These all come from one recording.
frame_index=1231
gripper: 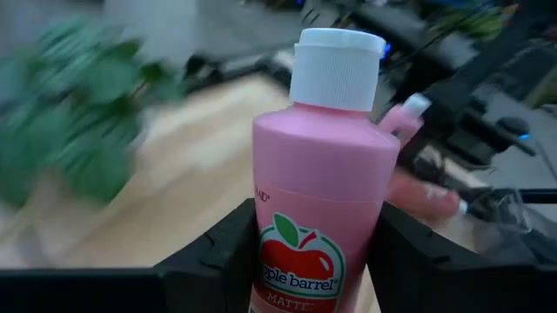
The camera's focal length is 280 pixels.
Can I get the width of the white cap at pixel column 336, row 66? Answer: That'd be about 2.5 cm.
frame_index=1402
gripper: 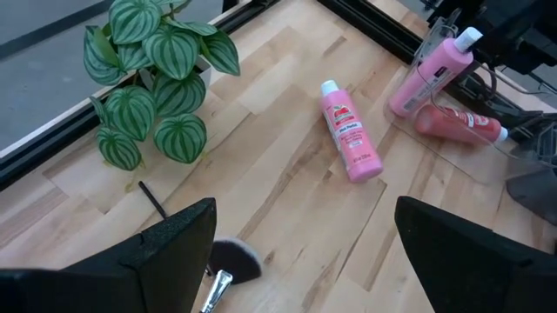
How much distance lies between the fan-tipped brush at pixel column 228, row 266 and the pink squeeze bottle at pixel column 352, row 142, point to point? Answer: They're about 22.6 cm apart.
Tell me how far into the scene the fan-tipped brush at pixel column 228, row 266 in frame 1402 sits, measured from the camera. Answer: About 31.6 cm.
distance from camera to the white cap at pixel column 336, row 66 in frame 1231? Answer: The depth is 7.6 cm.
